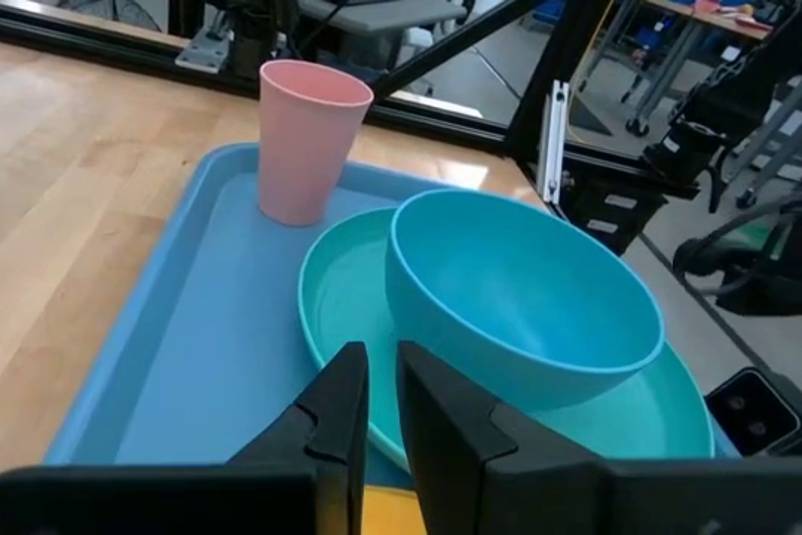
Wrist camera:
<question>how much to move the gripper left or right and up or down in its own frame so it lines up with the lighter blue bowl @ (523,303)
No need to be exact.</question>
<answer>Right by 119 mm and down by 76 mm.</answer>
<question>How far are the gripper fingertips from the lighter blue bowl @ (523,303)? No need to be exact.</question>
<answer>Approximately 248 mm.</answer>
